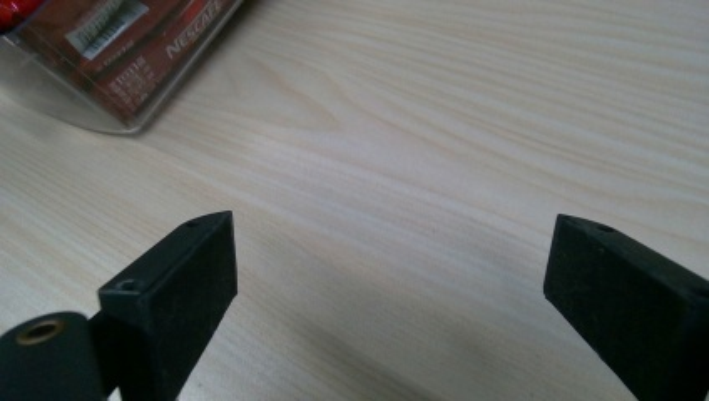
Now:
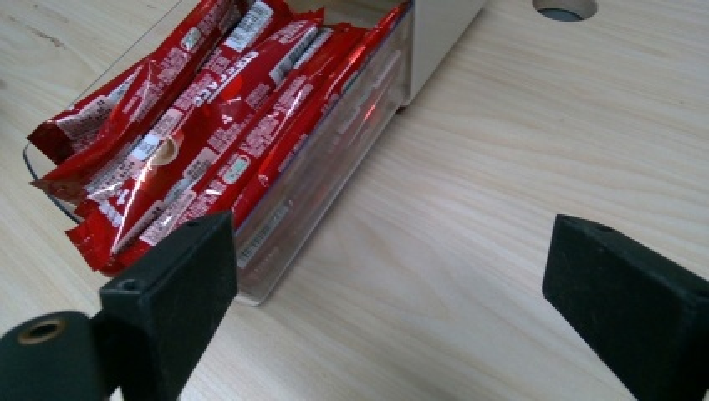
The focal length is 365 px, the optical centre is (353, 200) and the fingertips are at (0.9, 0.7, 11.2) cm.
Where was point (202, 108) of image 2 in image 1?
out of view
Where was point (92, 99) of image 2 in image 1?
out of view
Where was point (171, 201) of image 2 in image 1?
out of view
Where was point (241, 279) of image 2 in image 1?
[102, 89]
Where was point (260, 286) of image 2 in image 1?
[134, 119]
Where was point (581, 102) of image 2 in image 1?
out of view
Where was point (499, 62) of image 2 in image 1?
out of view
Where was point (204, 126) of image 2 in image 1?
out of view
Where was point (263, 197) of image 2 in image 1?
out of view
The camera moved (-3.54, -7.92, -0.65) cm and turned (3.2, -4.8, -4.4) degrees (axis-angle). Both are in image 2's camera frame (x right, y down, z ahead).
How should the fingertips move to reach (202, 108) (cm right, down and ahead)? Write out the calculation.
Match in image 1: out of view, so can't triangulate
Depth by eye ≈ 15.4 cm
Right of the camera = (x - centre x) × depth / focal length = (202 - 353) × 15.4 / 365 = -6.4 cm
Down from the camera = (y - centre y) × depth / focal length = (108 - 200) × 15.4 / 365 = -3.9 cm
From the fingertips = (right, down, depth) - fingertips = (-6.4, -3.9, 15.4) - (0.9, 0.7, 11.2) = (-7.3, -4.6, 4.2) cm
Between the fingers? no
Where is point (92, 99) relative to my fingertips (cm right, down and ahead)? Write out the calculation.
Match in image 1: out of view, so can't triangulate
Depth by eye ≈ 17.4 cm
Right of the camera ≈ -12.6 cm
Down from the camera ≈ -4.9 cm
From the fingertips = (right, down, depth) - fingertips = (-12.6, -4.9, 17.4) - (0.9, 0.7, 11.2) = (-13.5, -5.6, 6.2) cm
Between the fingers? no
